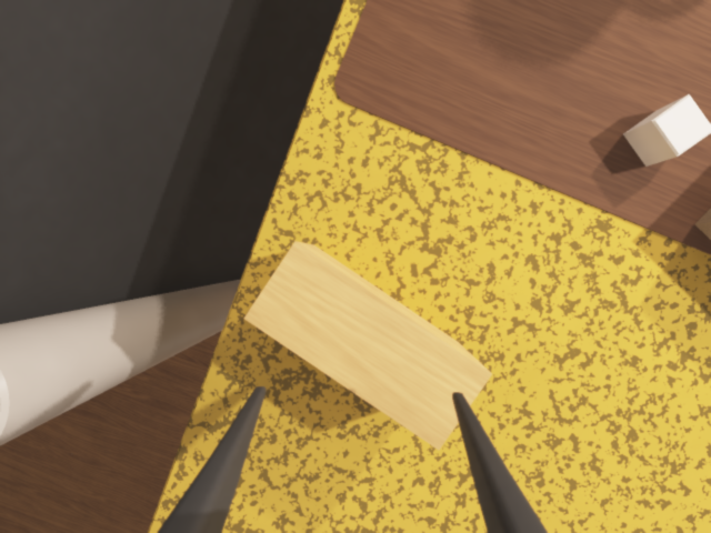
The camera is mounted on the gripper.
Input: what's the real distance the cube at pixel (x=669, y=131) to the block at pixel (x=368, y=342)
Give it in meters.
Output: 0.226 metres
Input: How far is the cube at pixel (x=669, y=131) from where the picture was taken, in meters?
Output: 0.226 metres
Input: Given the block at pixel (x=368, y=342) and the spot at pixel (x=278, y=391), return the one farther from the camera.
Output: The spot at pixel (x=278, y=391)
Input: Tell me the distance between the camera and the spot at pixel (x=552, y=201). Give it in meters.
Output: 0.257 metres
